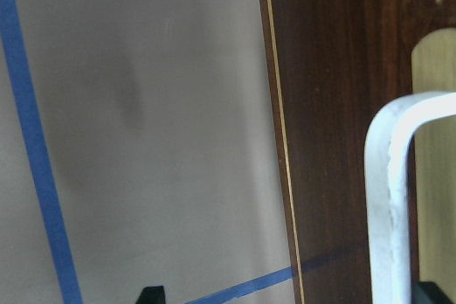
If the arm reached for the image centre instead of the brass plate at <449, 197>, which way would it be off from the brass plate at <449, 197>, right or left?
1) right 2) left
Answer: 2
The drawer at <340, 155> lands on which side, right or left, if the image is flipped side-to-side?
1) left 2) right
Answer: 1
